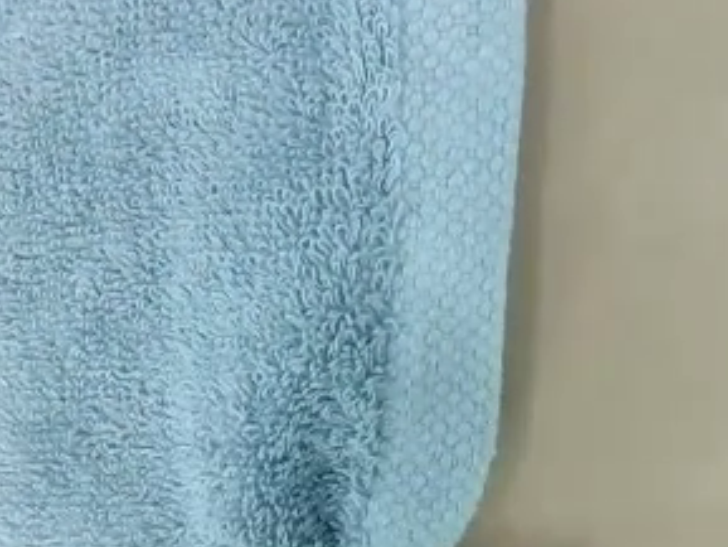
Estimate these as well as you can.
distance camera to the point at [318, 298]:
14.0cm.
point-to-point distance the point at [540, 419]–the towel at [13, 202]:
9.2cm.
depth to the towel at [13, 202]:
14.2cm.
